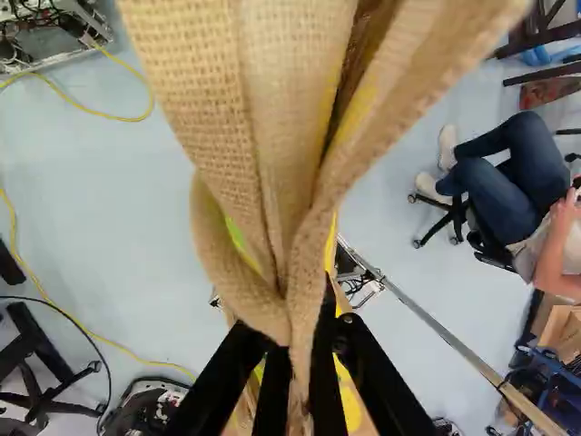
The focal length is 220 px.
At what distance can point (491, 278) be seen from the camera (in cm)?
188.3

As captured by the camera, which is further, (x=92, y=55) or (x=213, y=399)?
(x=92, y=55)

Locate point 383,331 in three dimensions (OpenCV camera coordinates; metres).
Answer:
(0.688, 0.838, 1.733)

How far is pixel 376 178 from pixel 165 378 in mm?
1956

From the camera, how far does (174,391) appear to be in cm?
141.5

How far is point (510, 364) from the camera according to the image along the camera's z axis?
236.6 centimetres

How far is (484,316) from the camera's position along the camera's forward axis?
2.005 m

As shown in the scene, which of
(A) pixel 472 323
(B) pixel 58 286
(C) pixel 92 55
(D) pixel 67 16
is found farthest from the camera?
(A) pixel 472 323

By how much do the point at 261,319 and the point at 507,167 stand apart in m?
1.394

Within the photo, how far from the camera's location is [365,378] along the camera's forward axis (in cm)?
10.2

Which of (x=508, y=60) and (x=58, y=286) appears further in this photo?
(x=508, y=60)

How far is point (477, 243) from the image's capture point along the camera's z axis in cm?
108.8

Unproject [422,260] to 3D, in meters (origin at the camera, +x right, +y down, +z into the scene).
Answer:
(0.947, 0.247, 1.637)

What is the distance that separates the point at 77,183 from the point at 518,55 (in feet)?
8.908

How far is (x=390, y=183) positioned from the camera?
1405 mm

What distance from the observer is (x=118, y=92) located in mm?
983

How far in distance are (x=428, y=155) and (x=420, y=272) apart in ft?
2.821
